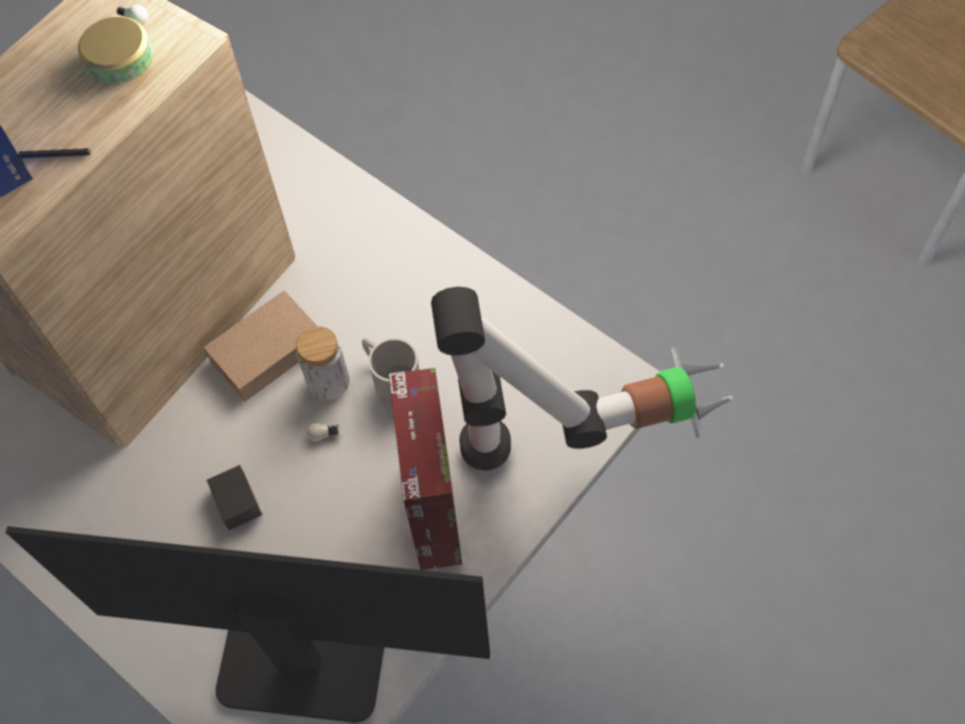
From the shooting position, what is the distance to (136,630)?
1.705 m

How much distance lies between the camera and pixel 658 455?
2.801 m

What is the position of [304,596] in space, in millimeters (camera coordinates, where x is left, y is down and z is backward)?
(205, 271, -1409)

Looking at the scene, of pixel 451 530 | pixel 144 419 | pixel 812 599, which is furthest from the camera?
pixel 812 599

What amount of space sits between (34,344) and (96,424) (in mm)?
238

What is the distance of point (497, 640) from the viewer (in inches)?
102.91

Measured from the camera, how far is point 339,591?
4.509 feet

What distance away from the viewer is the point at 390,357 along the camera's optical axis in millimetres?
1856

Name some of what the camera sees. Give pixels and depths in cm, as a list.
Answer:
- bulb [134, 13]: 152.0 cm
- jar [322, 363]: 175.7 cm

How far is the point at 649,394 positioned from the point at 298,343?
0.510 meters

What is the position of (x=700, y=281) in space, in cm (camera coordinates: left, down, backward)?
(-54.0, -19.9, -301.3)

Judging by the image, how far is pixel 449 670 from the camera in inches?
101.86

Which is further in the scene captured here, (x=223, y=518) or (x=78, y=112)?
(x=223, y=518)

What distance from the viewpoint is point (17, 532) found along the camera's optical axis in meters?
1.326

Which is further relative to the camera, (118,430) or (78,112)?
(118,430)

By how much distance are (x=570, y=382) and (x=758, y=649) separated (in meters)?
1.032

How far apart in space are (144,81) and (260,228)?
37.6 centimetres

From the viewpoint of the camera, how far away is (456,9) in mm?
3454
